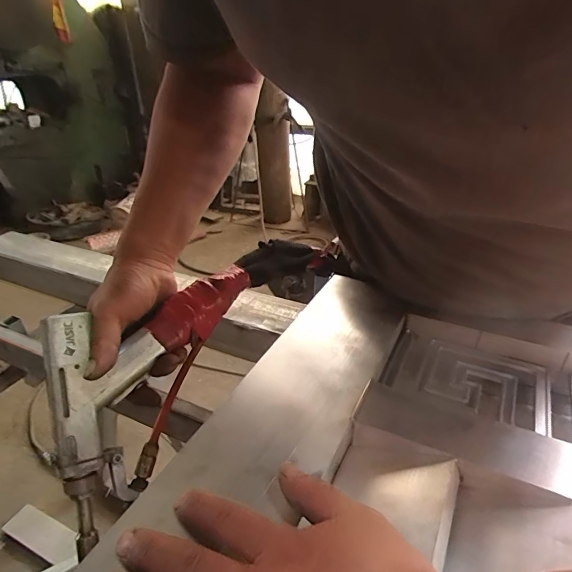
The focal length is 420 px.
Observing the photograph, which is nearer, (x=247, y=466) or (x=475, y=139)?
(x=475, y=139)

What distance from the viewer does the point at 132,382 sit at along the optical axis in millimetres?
368

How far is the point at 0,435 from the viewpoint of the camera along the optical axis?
1420mm

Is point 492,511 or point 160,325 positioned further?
point 160,325

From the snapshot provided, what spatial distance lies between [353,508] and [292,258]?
1.018 ft

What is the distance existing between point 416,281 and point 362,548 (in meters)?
0.238

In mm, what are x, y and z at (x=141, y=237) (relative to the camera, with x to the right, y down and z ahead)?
(-138, -46, 396)

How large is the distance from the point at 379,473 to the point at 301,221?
270.6cm

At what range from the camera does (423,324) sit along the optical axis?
0.444 meters

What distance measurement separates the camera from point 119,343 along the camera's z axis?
0.353 m

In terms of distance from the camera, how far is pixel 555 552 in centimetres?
23.7

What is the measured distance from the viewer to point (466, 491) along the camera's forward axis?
285mm

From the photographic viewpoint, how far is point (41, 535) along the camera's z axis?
107.4 centimetres

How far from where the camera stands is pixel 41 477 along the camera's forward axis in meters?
1.198

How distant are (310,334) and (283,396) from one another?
0.090 m

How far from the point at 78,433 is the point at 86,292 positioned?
49.1cm

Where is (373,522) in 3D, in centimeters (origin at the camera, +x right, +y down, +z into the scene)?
(4.5, 12.3, 21.2)

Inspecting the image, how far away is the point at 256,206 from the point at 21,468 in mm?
1983

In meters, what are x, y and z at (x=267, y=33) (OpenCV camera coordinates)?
(-0.011, -0.140, 0.237)

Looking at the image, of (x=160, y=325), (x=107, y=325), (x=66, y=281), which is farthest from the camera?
(x=66, y=281)

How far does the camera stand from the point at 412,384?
1.283 ft

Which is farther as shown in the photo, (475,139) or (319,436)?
(319,436)

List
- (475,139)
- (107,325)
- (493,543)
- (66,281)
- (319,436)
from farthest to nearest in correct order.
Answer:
(66,281), (107,325), (319,436), (493,543), (475,139)
